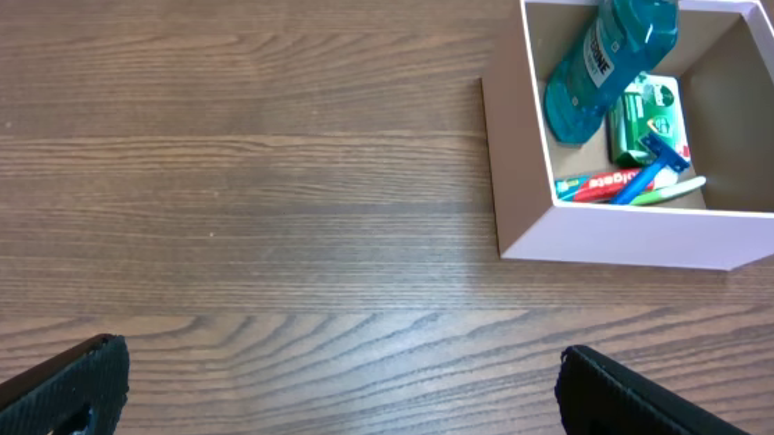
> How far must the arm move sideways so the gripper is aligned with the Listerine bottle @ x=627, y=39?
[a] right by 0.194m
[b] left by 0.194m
[a]
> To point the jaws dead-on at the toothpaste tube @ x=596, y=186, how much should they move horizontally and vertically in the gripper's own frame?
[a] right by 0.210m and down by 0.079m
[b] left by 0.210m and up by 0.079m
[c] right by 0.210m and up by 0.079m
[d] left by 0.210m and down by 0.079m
[a]
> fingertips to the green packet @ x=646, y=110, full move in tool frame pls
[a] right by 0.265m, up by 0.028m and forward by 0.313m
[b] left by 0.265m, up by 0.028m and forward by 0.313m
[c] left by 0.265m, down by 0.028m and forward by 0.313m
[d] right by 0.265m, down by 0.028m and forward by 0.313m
[d]
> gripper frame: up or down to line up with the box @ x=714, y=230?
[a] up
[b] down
[b]
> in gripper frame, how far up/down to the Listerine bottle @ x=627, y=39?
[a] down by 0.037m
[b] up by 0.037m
[b]
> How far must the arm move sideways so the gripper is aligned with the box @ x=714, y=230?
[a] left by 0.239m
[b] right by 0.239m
[b]
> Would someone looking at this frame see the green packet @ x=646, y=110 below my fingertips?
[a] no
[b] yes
[a]
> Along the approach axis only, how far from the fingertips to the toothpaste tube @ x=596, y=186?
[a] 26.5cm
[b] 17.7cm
[a]
